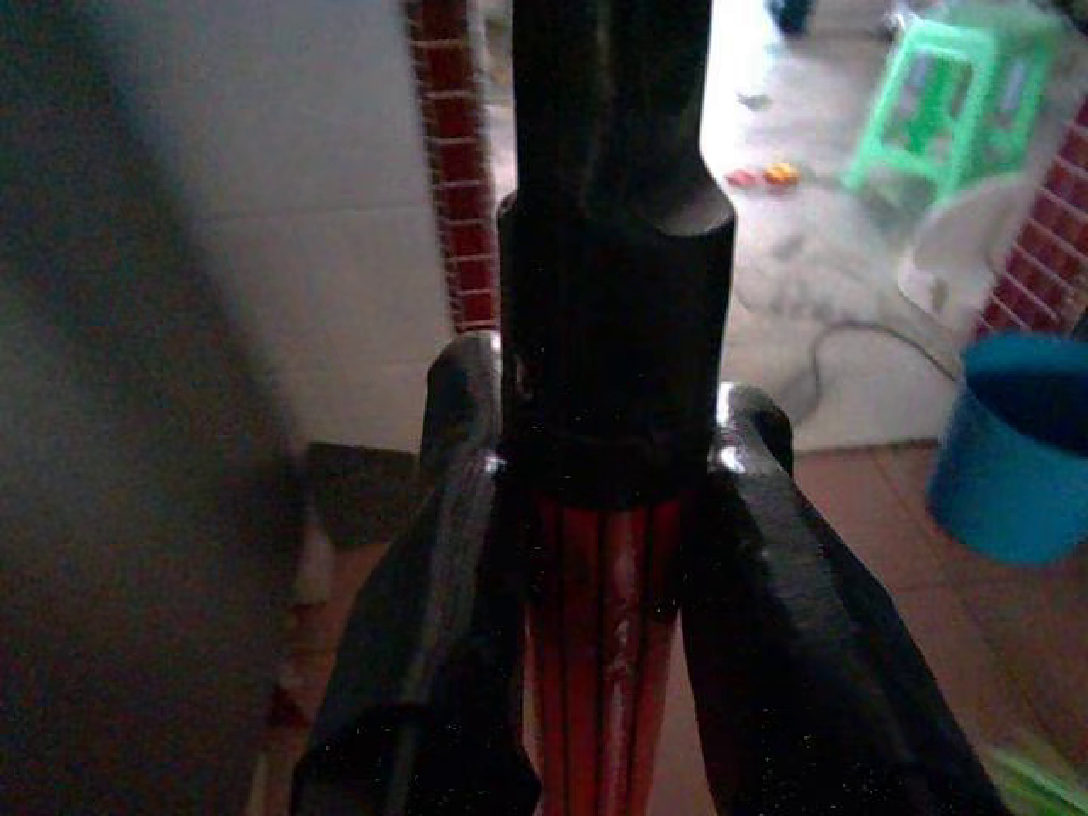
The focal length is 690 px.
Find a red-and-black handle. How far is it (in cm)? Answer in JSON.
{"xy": [599, 646], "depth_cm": 8.8}
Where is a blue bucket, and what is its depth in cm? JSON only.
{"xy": [1020, 446], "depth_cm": 85.2}
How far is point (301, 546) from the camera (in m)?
0.988
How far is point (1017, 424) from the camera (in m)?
1.044
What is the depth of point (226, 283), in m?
0.885
